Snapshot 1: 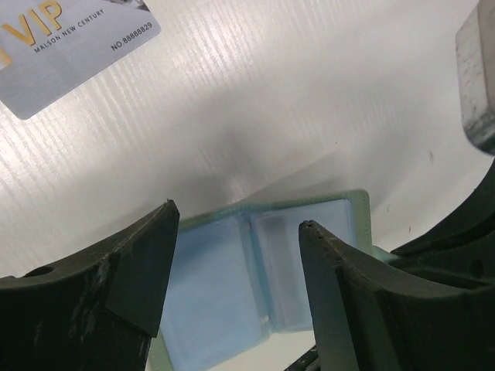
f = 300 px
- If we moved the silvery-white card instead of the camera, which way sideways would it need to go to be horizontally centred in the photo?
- Right
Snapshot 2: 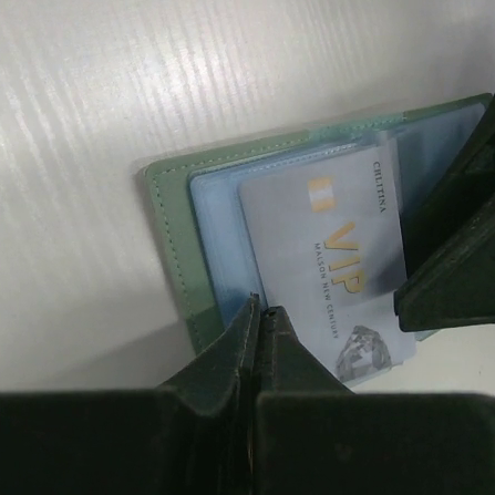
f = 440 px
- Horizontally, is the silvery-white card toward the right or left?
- Right
